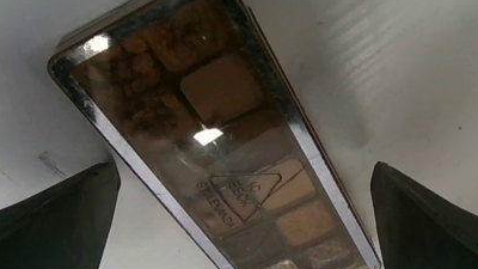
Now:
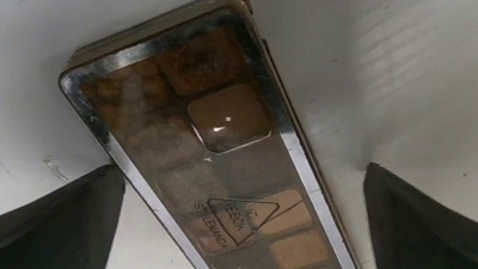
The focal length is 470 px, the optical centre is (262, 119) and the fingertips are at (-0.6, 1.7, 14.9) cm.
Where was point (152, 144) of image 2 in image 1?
[148, 125]
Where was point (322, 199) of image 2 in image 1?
[323, 164]
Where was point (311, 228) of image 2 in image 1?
[315, 198]
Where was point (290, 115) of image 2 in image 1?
[283, 79]
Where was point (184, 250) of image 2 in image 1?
[191, 234]
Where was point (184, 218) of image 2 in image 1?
[188, 200]
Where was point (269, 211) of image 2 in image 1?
[272, 182]
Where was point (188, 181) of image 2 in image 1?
[188, 160]
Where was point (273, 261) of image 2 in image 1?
[280, 237]
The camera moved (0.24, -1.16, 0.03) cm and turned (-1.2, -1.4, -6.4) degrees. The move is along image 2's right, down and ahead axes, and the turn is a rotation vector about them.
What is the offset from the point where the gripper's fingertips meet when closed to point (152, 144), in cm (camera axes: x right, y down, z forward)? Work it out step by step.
Match in image 1: (148, 125)
Lens distortion: small
Corrected for the turn = (148, 125) rotated by (1.2, 1.4, 6.4) degrees = (161, 103)
Disparity in y = 103 - 144 = -41 px
Pixels from centre = 103 - 119 = -16 px
Depth = (focal length × move down - pixels from centre × move ahead) / disparity = (470 × (-1.16) - (-16) × 0.03) / (-41) = (-545.2 - (-0.48)) / (-41) = -544.72 / (-41) = 13.3 cm
Right of the camera = (x - centre x) × depth / focal length = (152 - 262) × 13.3 / 470 = -3.1 cm
Down from the camera = (y - centre y) × depth / focal length = (144 - 119) × 13.3 / 470 = 0.7 cm
From the fingertips = (right, down, depth) - fingertips = (-3.1, 0.7, 13.3) - (-0.6, 1.7, 14.9) = (-2.5, -1.0, -1.6) cm
Is that point where the fingertips would close? no
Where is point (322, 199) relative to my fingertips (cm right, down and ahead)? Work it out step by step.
Match in image 1: (323, 164)
Lens distortion: small
Corrected for the turn = (323, 164) rotated by (1.2, 1.4, 6.4) degrees = (330, 161)
Disparity in y = 161 - 199 = -38 px
Pixels from centre = 161 - 119 = 42 px
Depth = (focal length × move down - pixels from centre × move ahead) / disparity = (470 × (-1.16) - 42 × 0.03) / (-38) = (-545.2 - 1.26) / (-38) = -546.46 / (-38) = 14.4 cm
Right of the camera = (x - centre x) × depth / focal length = (322 - 262) × 14.4 / 470 = 1.8 cm
Down from the camera = (y - centre y) × depth / focal length = (199 - 119) × 14.4 / 470 = 2.5 cm
From the fingertips = (right, down, depth) - fingertips = (1.8, 2.5, 14.4) - (-0.6, 1.7, 14.9) = (2.4, 0.8, -0.5) cm
Is that point where the fingertips would close? maybe
